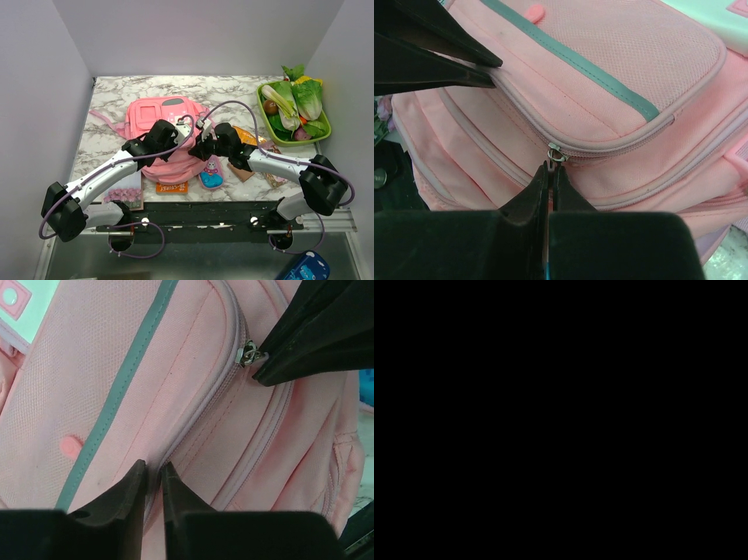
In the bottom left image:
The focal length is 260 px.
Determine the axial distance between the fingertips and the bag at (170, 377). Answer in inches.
1.3 in
